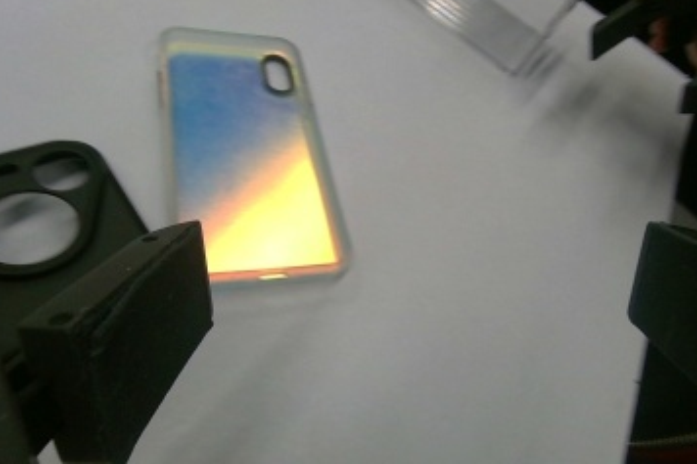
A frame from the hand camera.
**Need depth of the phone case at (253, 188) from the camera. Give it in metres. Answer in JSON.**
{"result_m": 0.200}

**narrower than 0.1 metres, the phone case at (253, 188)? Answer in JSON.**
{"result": true}

